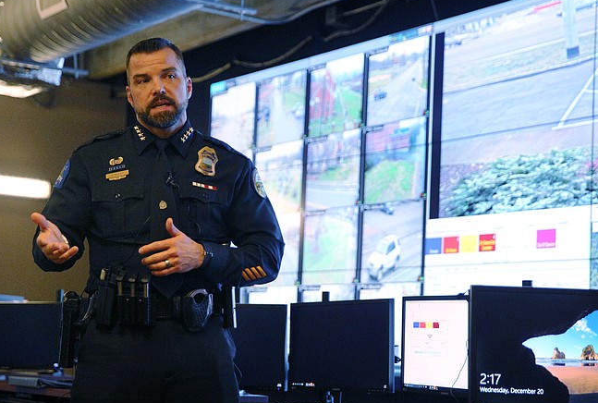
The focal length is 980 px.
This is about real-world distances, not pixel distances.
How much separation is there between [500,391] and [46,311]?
3208 mm

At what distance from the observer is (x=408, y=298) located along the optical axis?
12.8ft

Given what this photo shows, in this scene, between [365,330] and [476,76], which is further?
[476,76]

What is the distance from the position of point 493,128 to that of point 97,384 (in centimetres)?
309

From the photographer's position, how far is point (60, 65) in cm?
655

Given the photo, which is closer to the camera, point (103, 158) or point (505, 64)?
point (103, 158)

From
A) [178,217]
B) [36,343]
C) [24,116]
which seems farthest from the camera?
[24,116]

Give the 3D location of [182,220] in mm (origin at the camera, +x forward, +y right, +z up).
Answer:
(2368, -279, -46)

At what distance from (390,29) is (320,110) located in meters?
0.69

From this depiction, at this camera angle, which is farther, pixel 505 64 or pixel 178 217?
pixel 505 64

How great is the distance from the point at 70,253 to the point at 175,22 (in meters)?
5.09

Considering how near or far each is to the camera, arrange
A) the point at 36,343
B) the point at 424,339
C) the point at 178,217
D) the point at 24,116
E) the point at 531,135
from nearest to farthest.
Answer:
the point at 178,217, the point at 424,339, the point at 531,135, the point at 36,343, the point at 24,116

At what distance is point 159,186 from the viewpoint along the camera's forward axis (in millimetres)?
2385

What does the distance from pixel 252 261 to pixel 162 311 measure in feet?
0.88

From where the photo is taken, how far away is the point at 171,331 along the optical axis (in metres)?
2.24

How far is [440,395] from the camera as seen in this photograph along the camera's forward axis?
4033 mm

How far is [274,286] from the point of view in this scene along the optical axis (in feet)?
19.9

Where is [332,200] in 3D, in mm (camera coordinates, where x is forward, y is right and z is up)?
(5721, 193, 8)

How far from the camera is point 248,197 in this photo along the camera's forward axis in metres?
2.51

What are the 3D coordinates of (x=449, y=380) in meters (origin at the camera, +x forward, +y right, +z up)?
(3.66, 0.56, -0.67)

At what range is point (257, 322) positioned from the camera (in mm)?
4236

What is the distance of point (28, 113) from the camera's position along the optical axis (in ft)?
25.4

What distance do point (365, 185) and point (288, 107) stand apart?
2.86ft
